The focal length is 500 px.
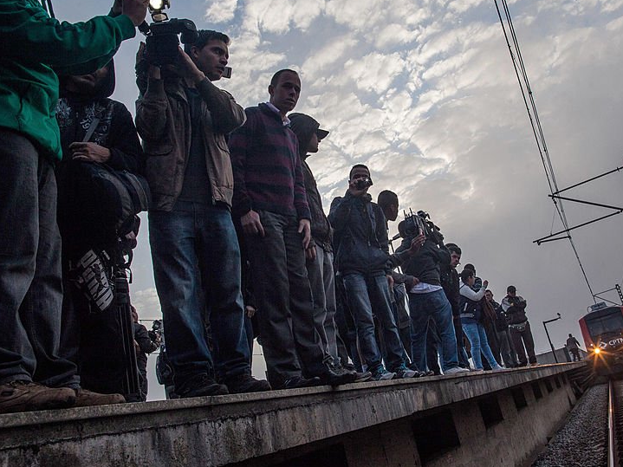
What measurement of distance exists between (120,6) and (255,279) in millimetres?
1648

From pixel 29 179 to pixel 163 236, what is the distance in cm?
95

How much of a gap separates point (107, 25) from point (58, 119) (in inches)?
29.8

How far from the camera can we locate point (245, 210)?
3227 millimetres

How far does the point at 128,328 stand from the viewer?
2520 mm

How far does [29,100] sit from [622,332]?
2808 centimetres

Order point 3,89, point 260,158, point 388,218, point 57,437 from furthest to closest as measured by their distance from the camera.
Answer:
point 388,218, point 260,158, point 3,89, point 57,437

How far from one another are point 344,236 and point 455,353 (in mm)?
2313

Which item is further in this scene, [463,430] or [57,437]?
[463,430]

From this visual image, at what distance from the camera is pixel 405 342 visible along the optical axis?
694 cm

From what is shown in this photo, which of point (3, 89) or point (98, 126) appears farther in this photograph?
point (98, 126)

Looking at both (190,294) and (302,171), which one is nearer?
(190,294)

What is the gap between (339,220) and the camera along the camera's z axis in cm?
524

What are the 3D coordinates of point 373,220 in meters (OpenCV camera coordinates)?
(0.66, -0.14, 5.35)

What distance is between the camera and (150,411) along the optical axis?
1.39 meters

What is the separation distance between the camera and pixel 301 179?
3.85 metres

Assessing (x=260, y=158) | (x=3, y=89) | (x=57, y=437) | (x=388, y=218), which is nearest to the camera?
(x=57, y=437)

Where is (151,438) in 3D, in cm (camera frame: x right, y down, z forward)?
(-41, 53, 137)

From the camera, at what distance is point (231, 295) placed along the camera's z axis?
276cm

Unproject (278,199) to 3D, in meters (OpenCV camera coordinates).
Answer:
(-0.22, -0.23, 3.46)

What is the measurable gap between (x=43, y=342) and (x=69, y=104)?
4.38 feet

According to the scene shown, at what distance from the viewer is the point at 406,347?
23.0 feet

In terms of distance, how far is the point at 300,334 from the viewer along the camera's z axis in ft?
10.7
